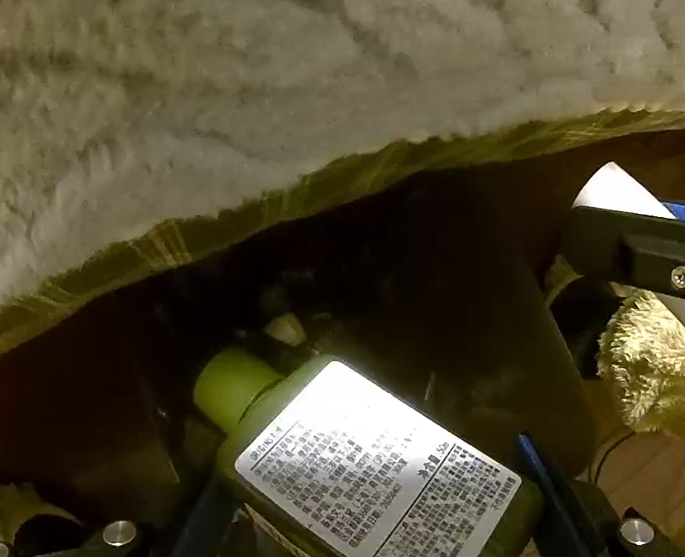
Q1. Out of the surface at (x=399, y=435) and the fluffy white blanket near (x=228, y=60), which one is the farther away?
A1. the surface at (x=399, y=435)

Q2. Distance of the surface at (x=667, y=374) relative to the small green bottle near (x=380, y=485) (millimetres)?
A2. 300 mm

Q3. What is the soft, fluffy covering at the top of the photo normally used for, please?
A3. It is normally used to keep people warm or to make a bed or seat more comfortable.

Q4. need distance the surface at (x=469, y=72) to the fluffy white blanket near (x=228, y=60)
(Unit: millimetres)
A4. 46 mm

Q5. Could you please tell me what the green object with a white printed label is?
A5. A green bottle

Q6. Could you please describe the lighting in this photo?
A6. The lighting is dim and uneven, with deep shadows across the middle of the scene.

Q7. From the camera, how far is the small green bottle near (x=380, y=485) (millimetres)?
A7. 86 mm

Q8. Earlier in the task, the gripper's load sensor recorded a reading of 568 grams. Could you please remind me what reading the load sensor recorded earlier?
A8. The load sensor recorded a reading of 568 grams.

